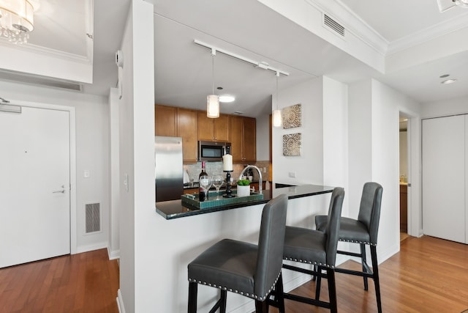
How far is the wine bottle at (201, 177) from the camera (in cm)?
162.7
